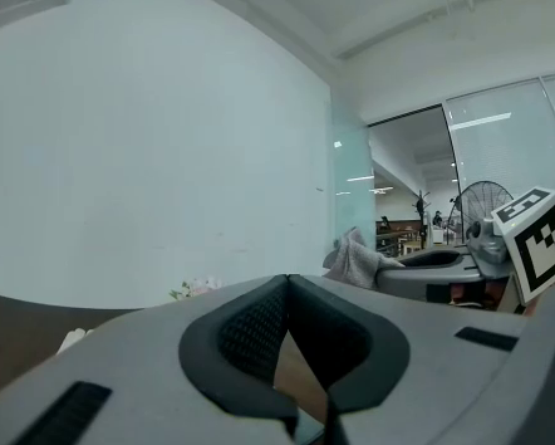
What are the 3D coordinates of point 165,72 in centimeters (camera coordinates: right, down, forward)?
(-57.5, -70.8, 67.8)

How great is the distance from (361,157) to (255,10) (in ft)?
6.456

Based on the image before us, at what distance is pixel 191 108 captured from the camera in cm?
79.4

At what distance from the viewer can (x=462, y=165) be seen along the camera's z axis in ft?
4.527

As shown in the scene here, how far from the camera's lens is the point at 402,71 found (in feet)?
5.420

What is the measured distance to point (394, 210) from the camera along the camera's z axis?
3724 mm

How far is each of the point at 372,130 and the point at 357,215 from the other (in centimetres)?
150.4

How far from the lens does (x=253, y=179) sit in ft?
3.461

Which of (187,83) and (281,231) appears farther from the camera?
(281,231)

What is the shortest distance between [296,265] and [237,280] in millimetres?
444

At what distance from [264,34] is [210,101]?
35.96 inches

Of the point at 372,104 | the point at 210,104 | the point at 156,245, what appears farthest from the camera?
the point at 372,104

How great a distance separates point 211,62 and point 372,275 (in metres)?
1.260

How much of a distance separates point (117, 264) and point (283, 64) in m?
1.693

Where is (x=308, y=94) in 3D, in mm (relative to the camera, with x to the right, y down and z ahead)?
(266, -1113, 1408)

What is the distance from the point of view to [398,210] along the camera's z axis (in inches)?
144.60

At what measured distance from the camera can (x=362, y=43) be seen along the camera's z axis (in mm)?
1784

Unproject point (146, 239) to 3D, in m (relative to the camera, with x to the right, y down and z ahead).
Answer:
(-0.539, 0.087, 0.715)

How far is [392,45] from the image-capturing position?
5.407 ft

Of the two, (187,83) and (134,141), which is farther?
(187,83)

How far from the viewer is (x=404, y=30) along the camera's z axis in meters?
1.452

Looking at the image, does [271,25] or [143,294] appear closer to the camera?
[143,294]

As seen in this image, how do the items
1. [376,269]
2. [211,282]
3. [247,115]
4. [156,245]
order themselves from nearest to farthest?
[376,269] < [211,282] < [156,245] < [247,115]
